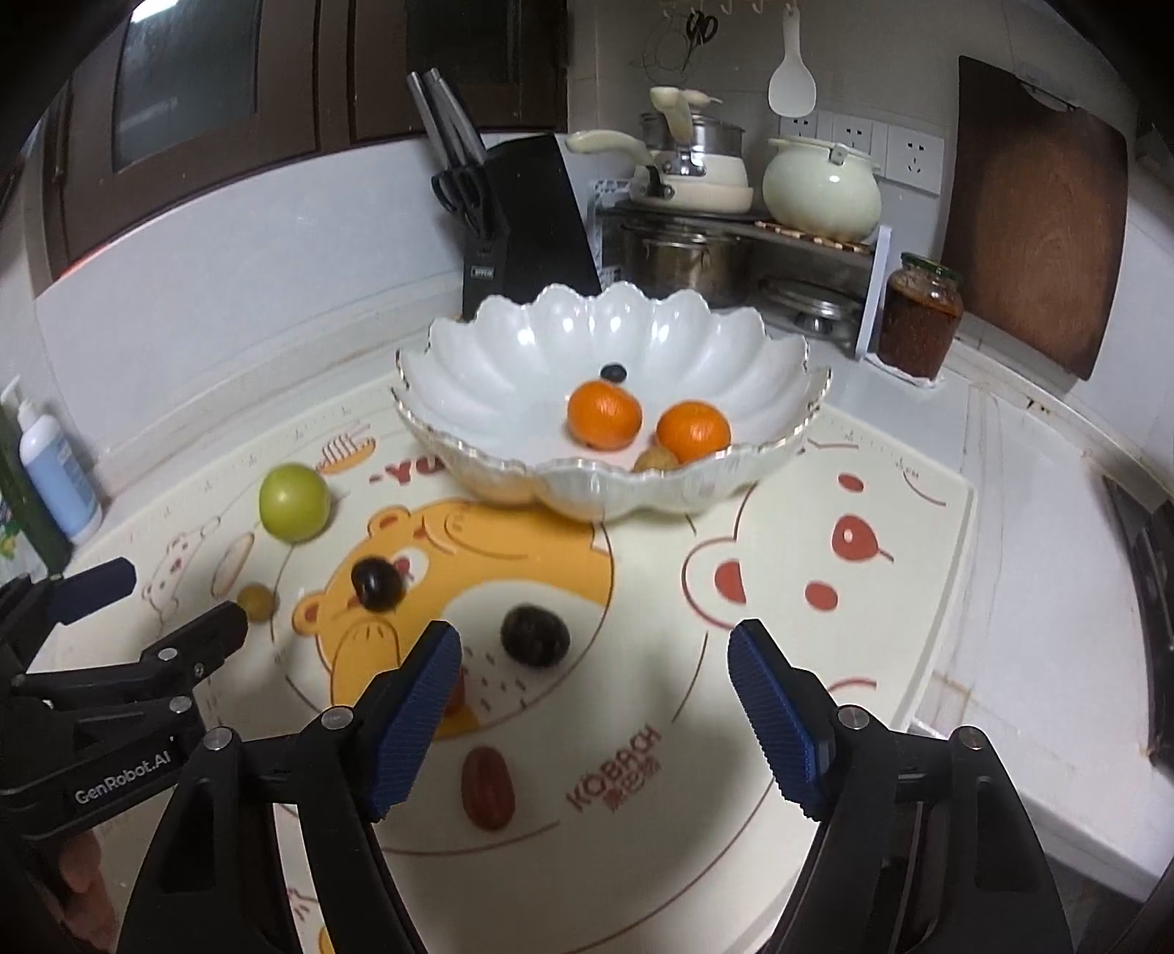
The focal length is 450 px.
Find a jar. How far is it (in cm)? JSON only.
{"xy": [923, 303], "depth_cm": 37.2}
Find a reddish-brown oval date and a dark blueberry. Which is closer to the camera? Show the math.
Reddish-brown oval date: pixel (486, 787), depth ≈ 13.5 cm
Dark blueberry: pixel (536, 637), depth ≈ 17.8 cm
Compare the depths: 13.5 < 17.8
Closer: reddish-brown oval date
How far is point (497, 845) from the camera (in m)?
0.129
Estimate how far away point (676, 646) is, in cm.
19.6
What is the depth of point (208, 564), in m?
0.224
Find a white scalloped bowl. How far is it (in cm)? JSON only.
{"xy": [483, 395], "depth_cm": 33.5}
